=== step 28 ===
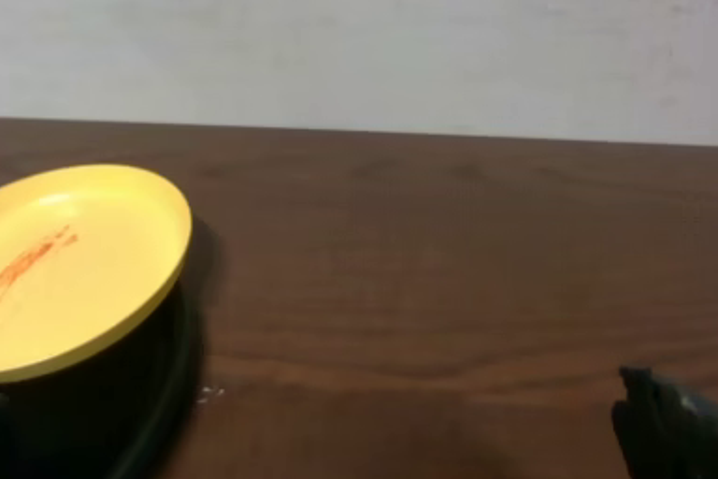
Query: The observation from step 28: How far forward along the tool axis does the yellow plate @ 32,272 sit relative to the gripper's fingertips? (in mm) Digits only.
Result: 255
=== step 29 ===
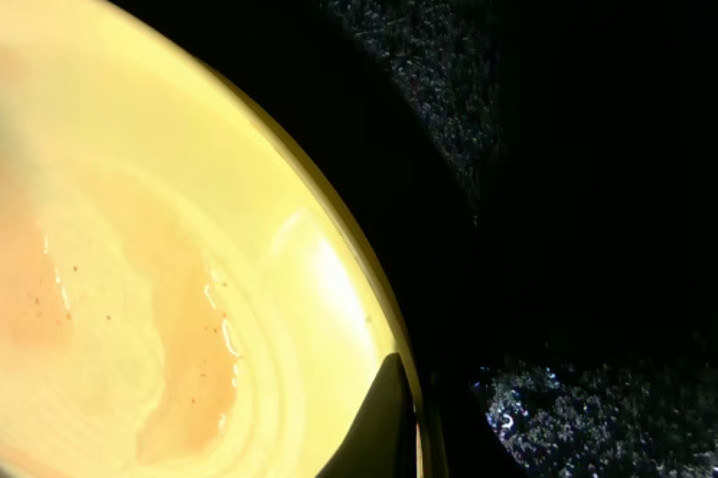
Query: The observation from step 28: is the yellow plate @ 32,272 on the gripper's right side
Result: No
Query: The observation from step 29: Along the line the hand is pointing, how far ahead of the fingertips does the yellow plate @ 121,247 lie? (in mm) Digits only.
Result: 22
